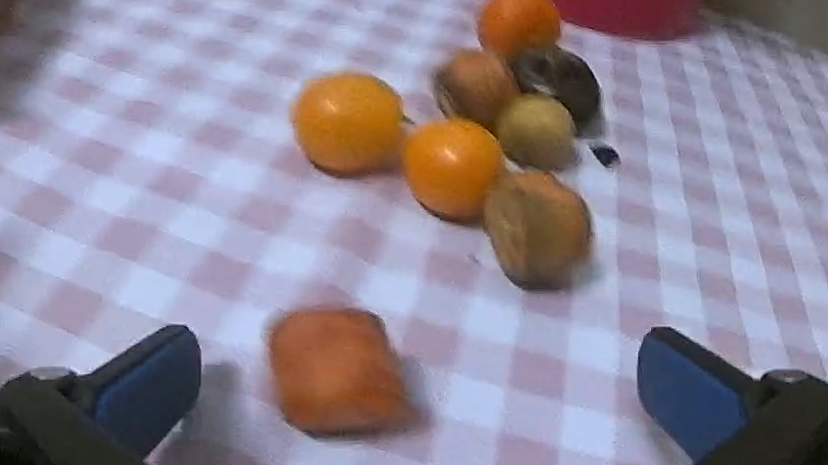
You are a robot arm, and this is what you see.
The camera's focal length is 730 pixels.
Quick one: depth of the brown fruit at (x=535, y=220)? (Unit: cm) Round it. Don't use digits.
twenty centimetres

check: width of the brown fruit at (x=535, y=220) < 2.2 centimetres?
no

